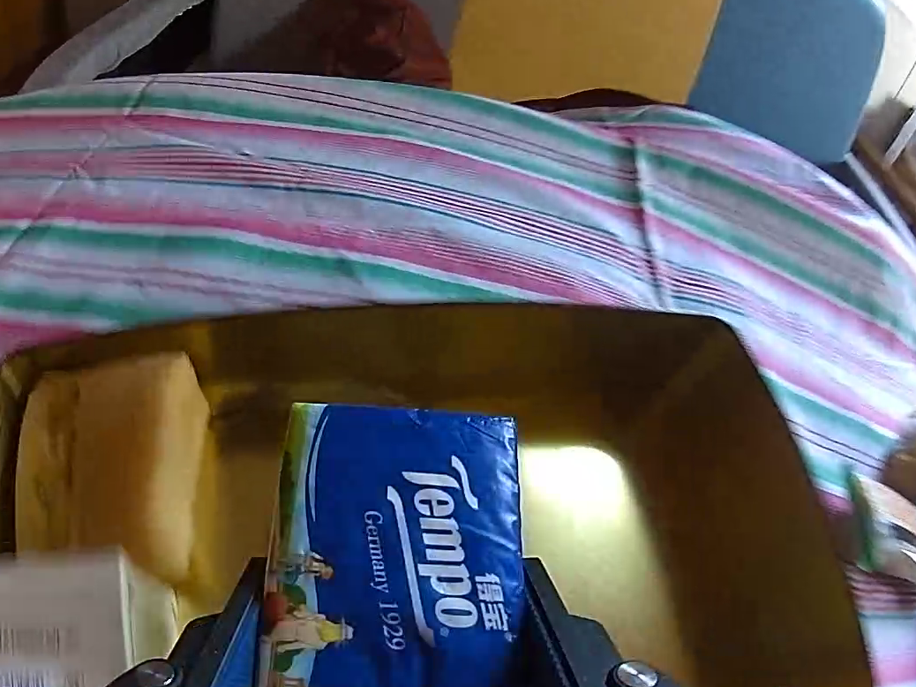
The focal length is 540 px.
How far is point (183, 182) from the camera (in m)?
0.263
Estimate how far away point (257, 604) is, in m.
0.098
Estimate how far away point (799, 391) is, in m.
0.261
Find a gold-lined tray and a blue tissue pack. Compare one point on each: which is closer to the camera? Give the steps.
Gold-lined tray: at (671, 516), depth ≈ 20.2 cm
Blue tissue pack: at (393, 587), depth ≈ 10.0 cm
Depths: 10.0 < 20.2
Answer: blue tissue pack
